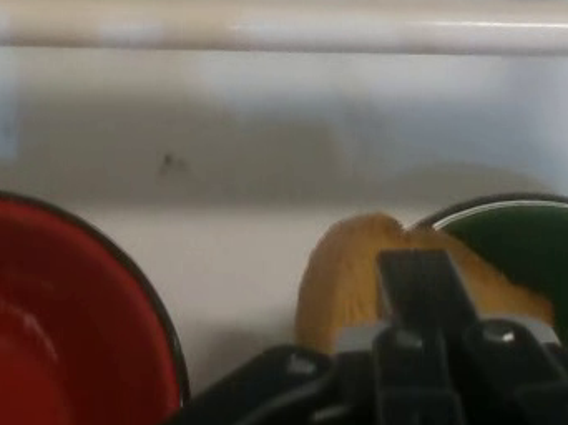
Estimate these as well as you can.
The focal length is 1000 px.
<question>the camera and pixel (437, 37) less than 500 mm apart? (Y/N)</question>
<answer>Y</answer>
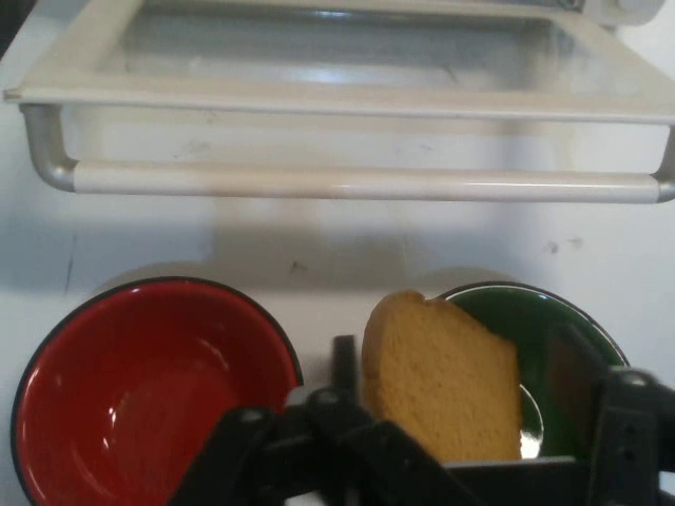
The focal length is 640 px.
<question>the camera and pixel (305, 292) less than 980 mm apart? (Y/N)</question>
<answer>Y</answer>
